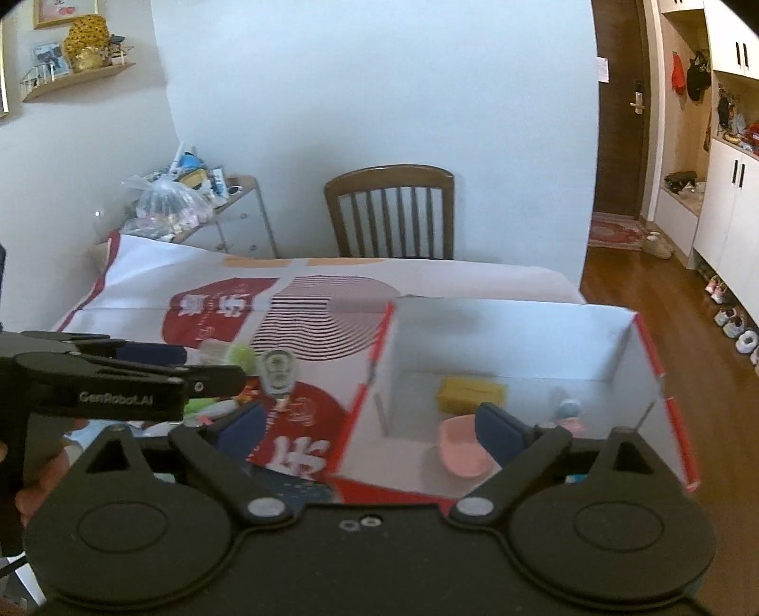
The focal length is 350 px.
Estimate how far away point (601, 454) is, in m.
0.067
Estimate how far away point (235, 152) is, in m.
1.224
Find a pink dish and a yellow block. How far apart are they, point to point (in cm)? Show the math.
Pink dish: pixel (457, 448), depth: about 32.8 cm
Yellow block: pixel (470, 394), depth: about 35.2 cm
Gap in the image plane: about 5.3 cm
Depth gap = 35.2 - 32.8 = 2.4 cm
Total distance = sqrt(gap in the image plane^2 + depth gap^2) = sqrt(5.3^2 + 2.4^2) = 5.8 cm
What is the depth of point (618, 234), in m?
2.121
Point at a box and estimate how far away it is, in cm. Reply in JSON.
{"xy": [640, 360], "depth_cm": 27.8}
